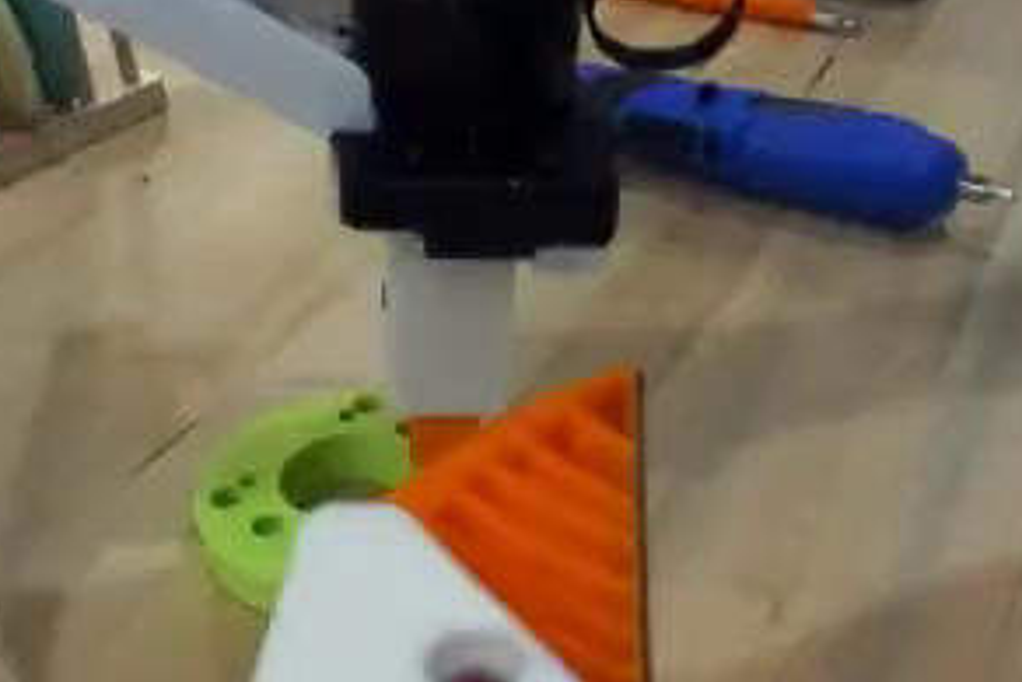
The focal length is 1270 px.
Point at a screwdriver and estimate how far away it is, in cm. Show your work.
Location: (845, 162)
Endpoints: (781, 205), (802, 102)
Size in the image = √((802 − 781)² + (205 − 102)²) = 105 px
True size ≈ 4.5 cm
Depth = focal length × true size / size in the image = 1270 × 4.5 / 105 = 54.4 cm
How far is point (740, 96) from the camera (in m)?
0.56
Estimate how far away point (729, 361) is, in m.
0.47
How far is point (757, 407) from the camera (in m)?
0.45
